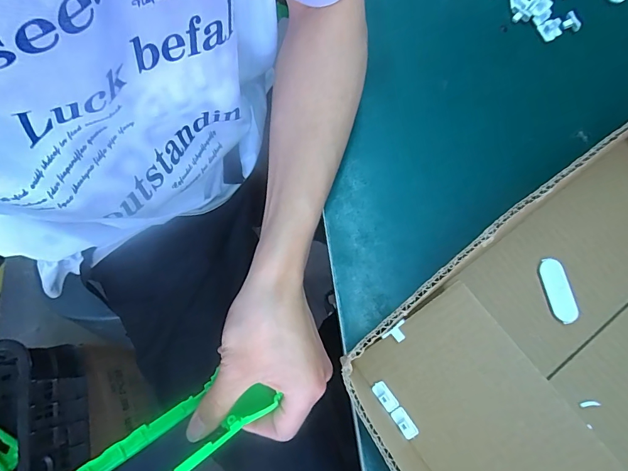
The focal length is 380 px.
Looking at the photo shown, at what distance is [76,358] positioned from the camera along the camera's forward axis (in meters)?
0.636

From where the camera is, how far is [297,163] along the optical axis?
0.931 ft

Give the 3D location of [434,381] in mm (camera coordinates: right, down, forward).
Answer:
(83, 101, 262)

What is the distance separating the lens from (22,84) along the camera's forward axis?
20.0 centimetres

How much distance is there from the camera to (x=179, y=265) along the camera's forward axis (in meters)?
0.408

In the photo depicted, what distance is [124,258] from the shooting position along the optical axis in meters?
0.404

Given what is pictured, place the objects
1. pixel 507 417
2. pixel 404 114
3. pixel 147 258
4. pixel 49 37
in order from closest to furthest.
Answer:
pixel 49 37
pixel 507 417
pixel 404 114
pixel 147 258

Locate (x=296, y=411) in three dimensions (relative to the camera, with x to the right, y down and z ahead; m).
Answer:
(-0.012, 0.117, 0.251)

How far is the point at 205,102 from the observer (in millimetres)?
304

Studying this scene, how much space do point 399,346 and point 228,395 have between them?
4.77 inches

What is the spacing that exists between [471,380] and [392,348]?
0.185 ft

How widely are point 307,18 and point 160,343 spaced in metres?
0.325

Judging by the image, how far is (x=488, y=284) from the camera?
11.76 inches

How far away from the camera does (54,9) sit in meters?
0.175

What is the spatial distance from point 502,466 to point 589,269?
17.1cm

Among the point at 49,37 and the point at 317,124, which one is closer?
the point at 49,37

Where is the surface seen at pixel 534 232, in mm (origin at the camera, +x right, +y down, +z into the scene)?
(184, -3, 317)

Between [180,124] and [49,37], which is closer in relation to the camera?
[49,37]

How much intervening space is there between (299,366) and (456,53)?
34.7cm

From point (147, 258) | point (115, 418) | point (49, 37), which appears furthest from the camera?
point (115, 418)

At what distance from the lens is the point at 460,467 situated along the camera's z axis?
0.252m

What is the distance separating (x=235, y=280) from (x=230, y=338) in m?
0.151

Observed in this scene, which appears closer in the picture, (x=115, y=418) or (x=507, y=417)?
(x=507, y=417)
